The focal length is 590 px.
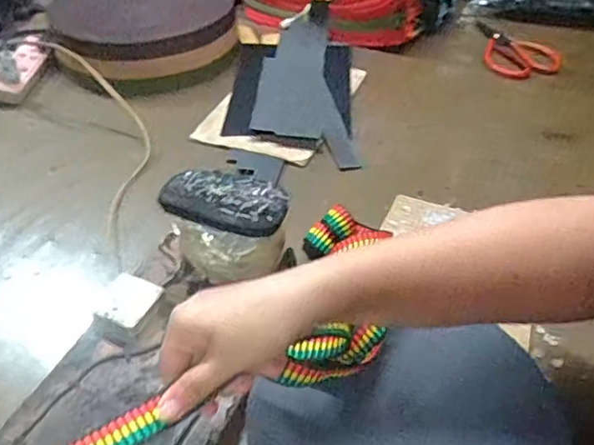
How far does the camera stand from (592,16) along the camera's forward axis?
3.135 ft

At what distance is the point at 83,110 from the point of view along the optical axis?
2.530 ft

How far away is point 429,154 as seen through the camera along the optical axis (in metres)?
0.982

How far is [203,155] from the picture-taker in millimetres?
707

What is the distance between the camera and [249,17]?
96.7 cm

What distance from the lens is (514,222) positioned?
0.385 meters

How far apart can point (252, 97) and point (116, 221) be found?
275mm

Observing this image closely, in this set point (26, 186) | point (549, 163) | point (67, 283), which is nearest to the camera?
point (67, 283)

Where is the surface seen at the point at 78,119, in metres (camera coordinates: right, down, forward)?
(-0.282, -0.133, 0.760)

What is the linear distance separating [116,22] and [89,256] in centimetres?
37.5

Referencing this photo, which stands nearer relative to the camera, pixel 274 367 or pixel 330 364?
pixel 274 367

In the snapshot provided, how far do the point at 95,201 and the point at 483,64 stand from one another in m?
0.551

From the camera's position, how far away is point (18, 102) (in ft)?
2.606

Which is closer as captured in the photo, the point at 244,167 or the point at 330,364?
the point at 330,364

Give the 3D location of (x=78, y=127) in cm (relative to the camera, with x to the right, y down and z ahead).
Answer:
(-27.8, -12.0, 74.9)

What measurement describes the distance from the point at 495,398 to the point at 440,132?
57.6 cm

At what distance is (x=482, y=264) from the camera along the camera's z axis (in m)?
0.373

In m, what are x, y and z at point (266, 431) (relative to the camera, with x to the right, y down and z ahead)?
(-0.022, 0.148, 0.418)

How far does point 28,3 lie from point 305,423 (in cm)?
89.0

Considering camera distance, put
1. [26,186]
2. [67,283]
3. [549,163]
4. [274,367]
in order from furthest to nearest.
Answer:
1. [549,163]
2. [26,186]
3. [67,283]
4. [274,367]

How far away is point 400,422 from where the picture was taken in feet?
1.411

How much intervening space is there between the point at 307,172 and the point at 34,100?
1.342ft

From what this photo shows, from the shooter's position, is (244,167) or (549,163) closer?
(244,167)
